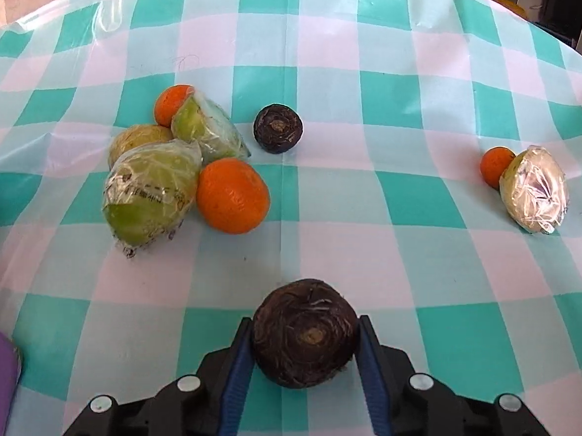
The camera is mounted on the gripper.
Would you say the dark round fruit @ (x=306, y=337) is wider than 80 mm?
no

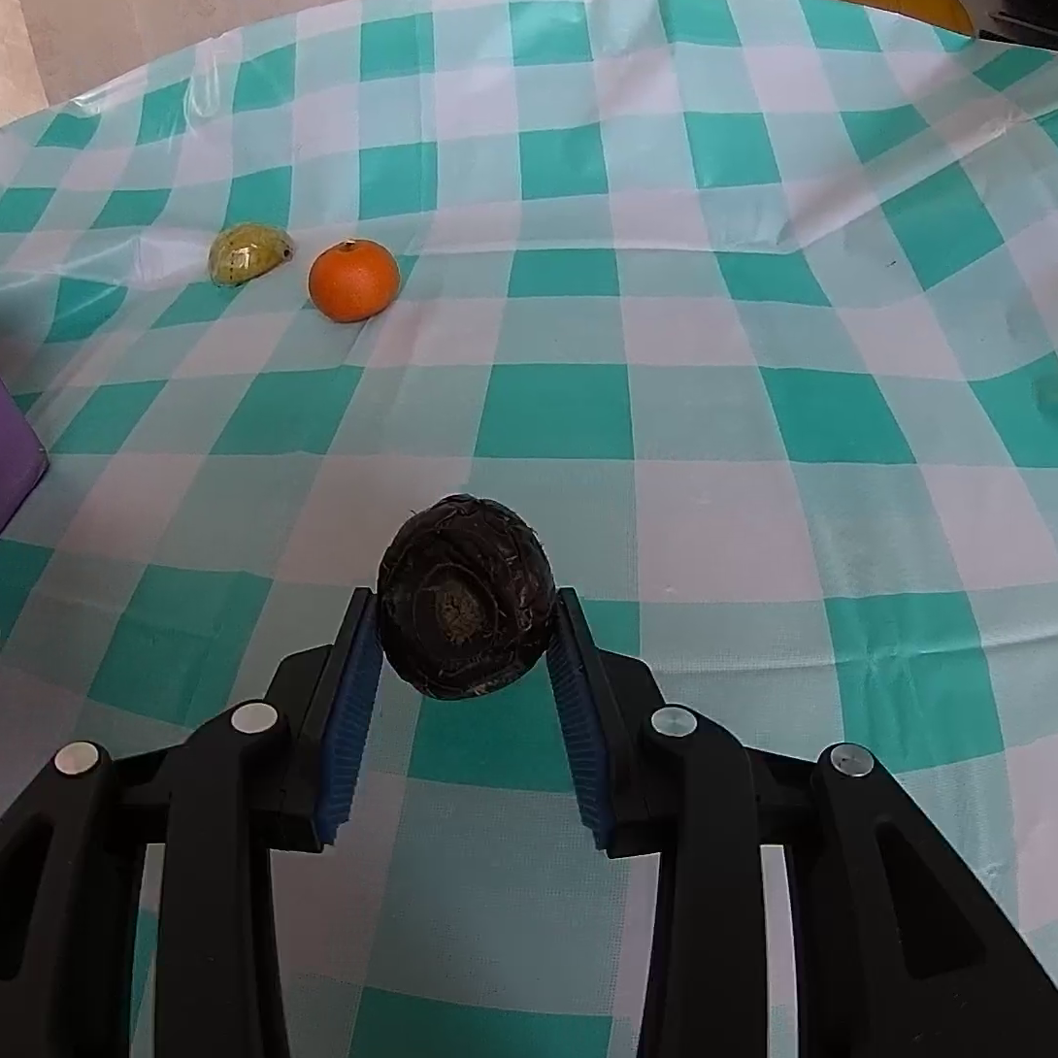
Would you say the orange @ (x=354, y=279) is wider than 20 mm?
yes

